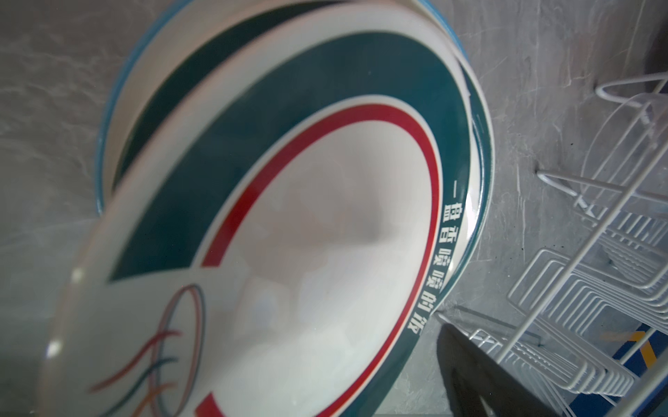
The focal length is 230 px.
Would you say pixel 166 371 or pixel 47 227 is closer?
pixel 166 371

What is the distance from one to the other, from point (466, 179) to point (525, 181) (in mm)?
117

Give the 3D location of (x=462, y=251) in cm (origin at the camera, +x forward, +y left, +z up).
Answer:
(16.8, -9.8, -3.1)

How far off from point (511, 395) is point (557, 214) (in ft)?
0.874

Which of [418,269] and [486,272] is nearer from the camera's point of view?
[418,269]

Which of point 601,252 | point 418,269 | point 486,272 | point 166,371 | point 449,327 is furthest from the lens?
point 601,252

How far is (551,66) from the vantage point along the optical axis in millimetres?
173

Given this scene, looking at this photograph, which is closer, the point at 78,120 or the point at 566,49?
the point at 78,120

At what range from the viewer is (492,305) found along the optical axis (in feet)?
0.866

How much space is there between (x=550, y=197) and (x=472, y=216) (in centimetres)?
14.3

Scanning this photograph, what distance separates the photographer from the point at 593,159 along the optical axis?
0.753 feet

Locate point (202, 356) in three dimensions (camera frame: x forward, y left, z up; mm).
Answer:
(88, 46, -53)

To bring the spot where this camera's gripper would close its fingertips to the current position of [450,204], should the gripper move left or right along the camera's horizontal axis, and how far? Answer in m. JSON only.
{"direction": "right", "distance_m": 0.078}

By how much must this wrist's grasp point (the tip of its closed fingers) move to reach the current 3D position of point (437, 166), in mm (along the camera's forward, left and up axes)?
(34, -62, 70)

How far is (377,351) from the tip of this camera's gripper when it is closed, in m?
0.086

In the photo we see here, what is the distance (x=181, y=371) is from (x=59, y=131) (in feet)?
0.346

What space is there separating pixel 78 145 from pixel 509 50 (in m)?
0.247

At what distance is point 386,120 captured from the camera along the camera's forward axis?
0.307 ft

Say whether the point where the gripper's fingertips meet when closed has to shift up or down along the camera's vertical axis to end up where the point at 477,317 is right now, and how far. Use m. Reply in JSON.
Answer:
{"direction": "down", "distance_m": 0.068}

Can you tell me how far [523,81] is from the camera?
0.554 ft

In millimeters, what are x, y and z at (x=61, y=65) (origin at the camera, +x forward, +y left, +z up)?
(91, 104, 51)

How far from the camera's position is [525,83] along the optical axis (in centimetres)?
17.0

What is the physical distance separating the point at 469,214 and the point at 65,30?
21.5 centimetres

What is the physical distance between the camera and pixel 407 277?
0.157m

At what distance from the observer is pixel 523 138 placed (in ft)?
0.619

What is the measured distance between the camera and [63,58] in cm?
9.1

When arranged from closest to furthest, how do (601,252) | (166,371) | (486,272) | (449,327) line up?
(166,371) → (449,327) → (486,272) → (601,252)
